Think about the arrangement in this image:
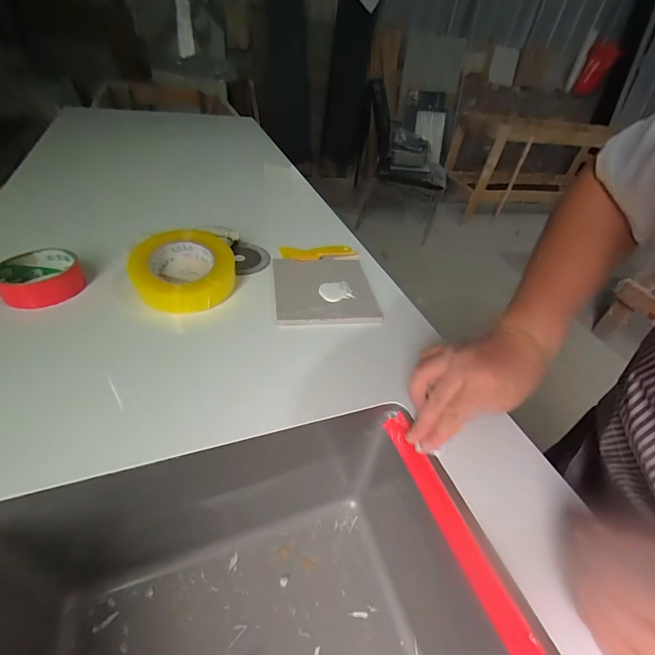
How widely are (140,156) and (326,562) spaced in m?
1.367

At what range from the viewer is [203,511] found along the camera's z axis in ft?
1.235

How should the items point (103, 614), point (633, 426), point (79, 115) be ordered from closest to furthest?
point (633, 426), point (103, 614), point (79, 115)

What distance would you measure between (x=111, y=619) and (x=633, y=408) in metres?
0.533

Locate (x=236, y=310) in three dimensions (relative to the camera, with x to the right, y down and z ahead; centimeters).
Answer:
(-12.1, -2.3, 46.3)

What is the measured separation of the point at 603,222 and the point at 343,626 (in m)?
0.502

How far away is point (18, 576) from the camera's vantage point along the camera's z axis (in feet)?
0.997

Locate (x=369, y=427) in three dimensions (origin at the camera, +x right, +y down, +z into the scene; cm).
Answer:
(4.7, 11.2, 39.1)

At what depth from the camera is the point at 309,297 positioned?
0.488 m

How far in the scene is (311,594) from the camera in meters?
0.407

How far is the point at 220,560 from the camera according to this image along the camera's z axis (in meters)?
0.421

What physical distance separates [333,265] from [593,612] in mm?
465

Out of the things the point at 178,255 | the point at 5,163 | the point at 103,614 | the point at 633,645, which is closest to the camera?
the point at 633,645

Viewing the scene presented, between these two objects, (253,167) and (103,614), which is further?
(253,167)

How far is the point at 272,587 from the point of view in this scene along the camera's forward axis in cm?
40.5

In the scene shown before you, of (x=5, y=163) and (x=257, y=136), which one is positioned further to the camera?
(x=5, y=163)

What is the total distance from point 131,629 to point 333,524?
24.2 cm

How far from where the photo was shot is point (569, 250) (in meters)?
0.348

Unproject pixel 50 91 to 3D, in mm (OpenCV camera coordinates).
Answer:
(-1065, -906, 1342)

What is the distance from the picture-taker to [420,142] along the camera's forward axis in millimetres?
2255

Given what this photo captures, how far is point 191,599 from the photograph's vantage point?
15.39 inches

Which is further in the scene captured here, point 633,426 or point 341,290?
point 341,290

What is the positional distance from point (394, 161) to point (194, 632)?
235.3 centimetres
